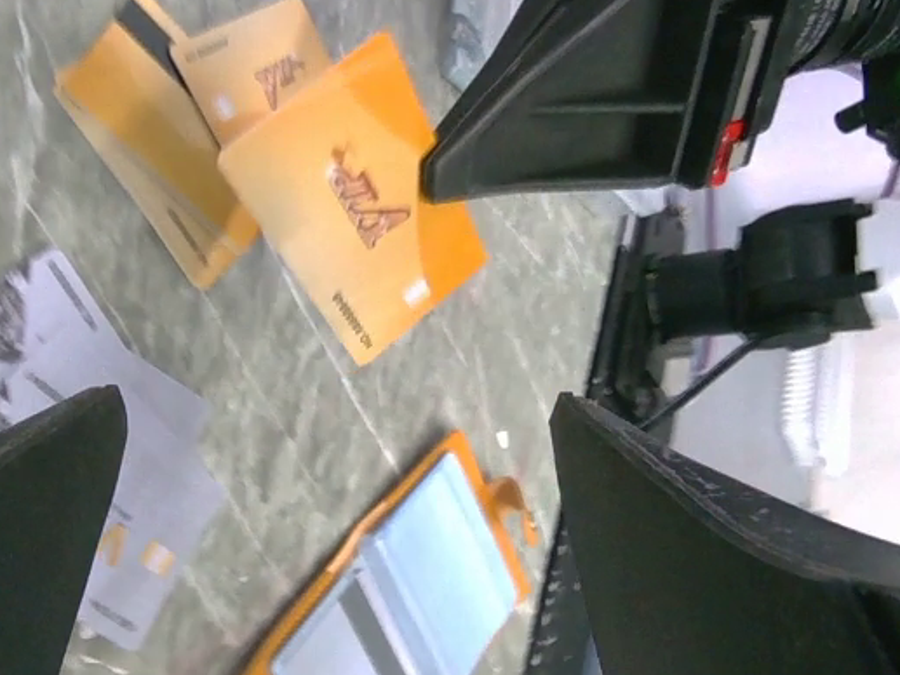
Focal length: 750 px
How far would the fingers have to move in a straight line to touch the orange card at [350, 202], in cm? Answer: About 7.1 cm
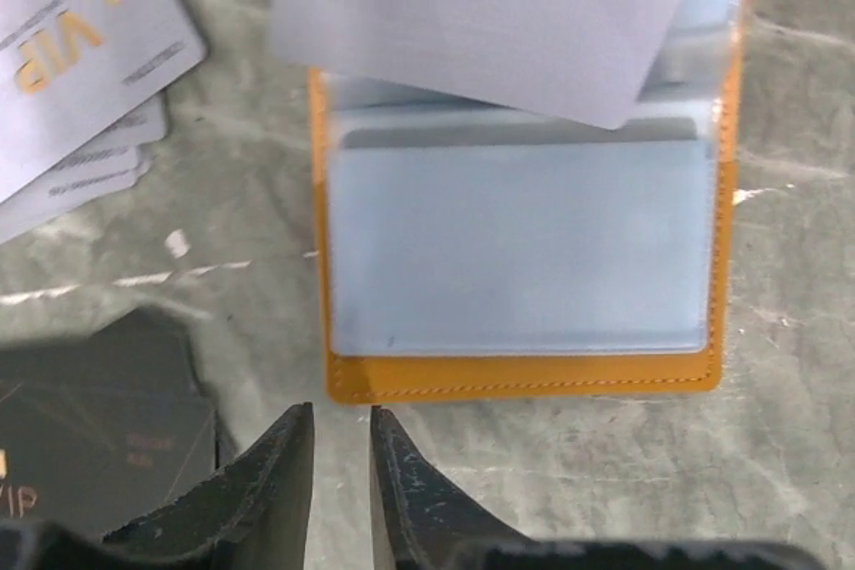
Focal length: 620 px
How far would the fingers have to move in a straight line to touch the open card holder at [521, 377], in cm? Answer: About 5.1 cm
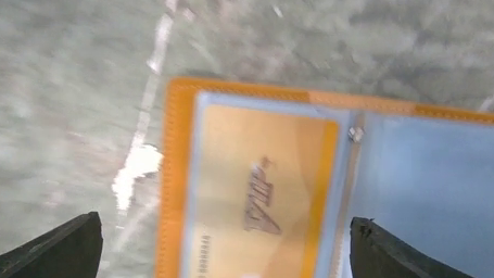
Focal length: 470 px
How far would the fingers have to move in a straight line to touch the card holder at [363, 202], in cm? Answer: About 7.5 cm
